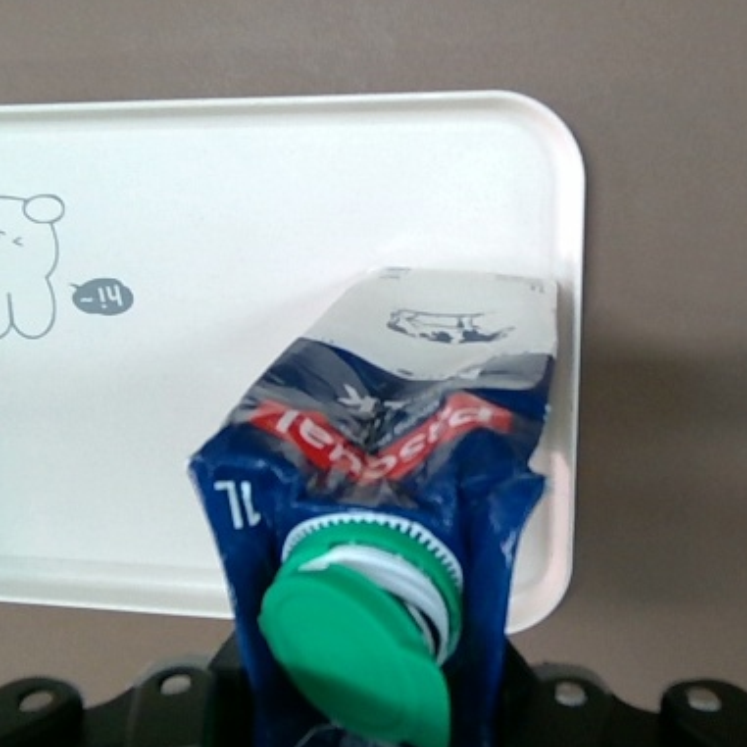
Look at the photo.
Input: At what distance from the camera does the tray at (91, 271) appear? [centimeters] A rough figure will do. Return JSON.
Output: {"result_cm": 32}
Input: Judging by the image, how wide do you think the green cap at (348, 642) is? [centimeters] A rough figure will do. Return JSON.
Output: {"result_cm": 3}
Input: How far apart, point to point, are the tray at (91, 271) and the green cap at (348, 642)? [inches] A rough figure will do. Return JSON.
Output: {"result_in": 10}
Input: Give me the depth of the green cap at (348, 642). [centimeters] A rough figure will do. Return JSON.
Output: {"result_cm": 11}
